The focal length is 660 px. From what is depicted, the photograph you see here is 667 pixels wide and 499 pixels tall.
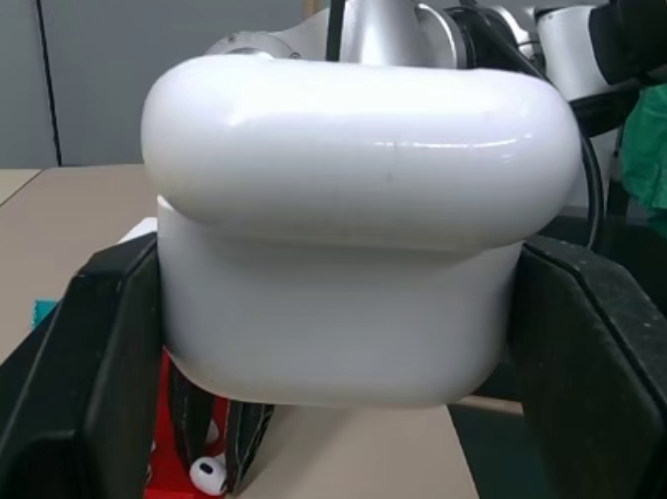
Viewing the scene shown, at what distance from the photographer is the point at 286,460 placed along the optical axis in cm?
30.7

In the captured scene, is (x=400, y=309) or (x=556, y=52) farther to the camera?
(x=556, y=52)

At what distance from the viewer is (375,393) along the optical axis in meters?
0.09

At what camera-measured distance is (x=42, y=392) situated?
0.201 ft

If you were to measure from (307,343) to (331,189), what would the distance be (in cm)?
2.7

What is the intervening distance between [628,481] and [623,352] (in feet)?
0.04

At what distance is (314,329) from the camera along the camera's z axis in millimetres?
90

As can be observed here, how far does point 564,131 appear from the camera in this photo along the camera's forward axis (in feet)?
0.25

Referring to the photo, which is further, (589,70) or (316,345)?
(589,70)

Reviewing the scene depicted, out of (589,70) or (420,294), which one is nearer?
(420,294)

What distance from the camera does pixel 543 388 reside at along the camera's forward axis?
0.279 feet

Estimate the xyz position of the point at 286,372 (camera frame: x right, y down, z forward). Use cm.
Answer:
(-0.7, 1.7, 9.2)

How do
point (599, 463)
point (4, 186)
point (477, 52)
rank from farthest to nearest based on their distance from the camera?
point (4, 186) > point (477, 52) > point (599, 463)

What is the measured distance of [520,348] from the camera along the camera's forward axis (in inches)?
3.71

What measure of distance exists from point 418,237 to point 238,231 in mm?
21

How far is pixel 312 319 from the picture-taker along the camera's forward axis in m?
0.09

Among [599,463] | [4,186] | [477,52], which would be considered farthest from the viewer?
[4,186]

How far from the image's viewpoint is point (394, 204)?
74 mm

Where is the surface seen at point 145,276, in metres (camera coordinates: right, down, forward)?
(-0.025, 0.003, 0.084)

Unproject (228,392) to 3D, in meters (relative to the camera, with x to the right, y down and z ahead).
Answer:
(-0.015, 0.020, 0.094)

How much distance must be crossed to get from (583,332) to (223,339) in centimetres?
4.5

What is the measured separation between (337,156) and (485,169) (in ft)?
0.05
